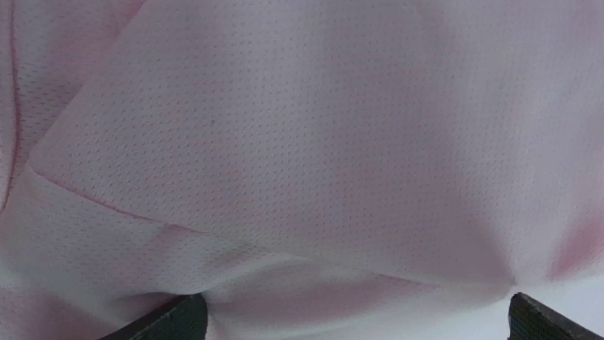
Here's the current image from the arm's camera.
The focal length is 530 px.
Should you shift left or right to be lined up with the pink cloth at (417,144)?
right
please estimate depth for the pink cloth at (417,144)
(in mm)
142 mm
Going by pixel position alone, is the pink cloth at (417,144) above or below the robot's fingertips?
above
